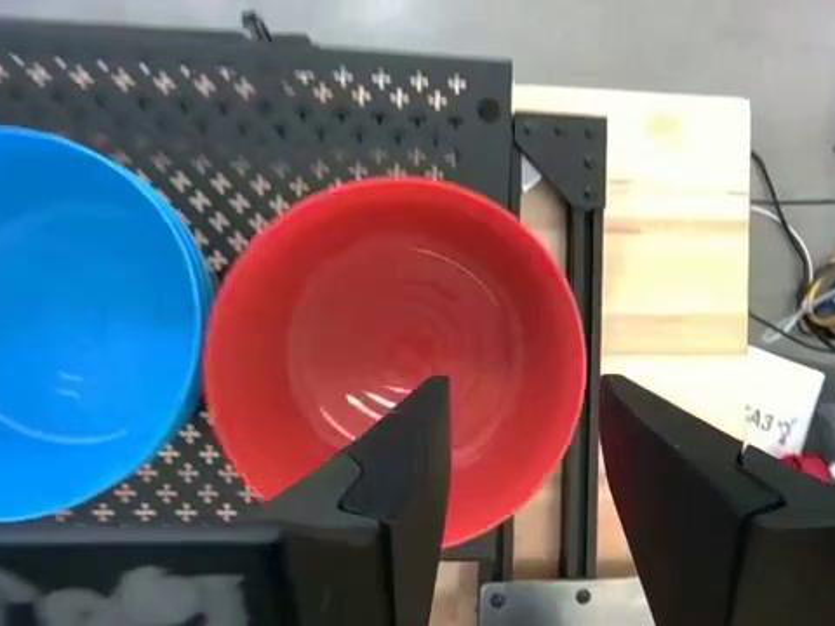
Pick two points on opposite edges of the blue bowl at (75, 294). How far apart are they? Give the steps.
Real span ≈ 11.1 cm
Opposite edges: (71, 141), (71, 506)
Apparent span = 506 − 141 = 365 px
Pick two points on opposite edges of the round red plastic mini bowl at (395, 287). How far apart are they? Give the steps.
Real span ≈ 12.0 cm
Opposite edges: (216, 302), (582, 400)
Apparent span = √((582 − 216)² + (400 − 302)²) = 379 px
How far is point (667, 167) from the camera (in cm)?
39.0
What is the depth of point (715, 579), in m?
0.066
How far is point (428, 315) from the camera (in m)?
0.221
